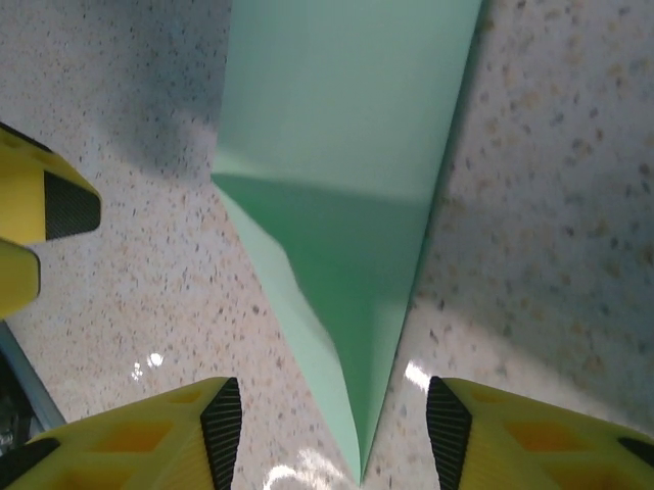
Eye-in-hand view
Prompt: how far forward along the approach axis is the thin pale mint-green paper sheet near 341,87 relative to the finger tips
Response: 3.1 in

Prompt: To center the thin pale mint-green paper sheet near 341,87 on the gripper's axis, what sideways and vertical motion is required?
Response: 0.1 in to the right, then 2.4 in up

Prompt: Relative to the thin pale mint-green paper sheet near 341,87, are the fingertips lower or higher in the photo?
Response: lower

